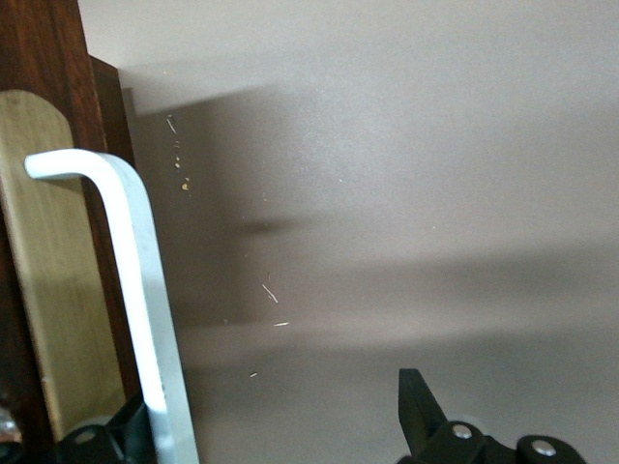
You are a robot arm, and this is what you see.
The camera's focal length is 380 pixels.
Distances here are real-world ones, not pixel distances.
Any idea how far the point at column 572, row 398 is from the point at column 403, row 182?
Approx. 7.0 inches.
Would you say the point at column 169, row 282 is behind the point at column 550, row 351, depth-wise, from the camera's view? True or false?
True.
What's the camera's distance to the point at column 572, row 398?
Approx. 9.5 inches.
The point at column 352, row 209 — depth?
Approx. 10.0 inches.
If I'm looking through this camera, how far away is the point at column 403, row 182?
Approx. 9.7 inches.
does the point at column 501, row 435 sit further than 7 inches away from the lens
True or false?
True.
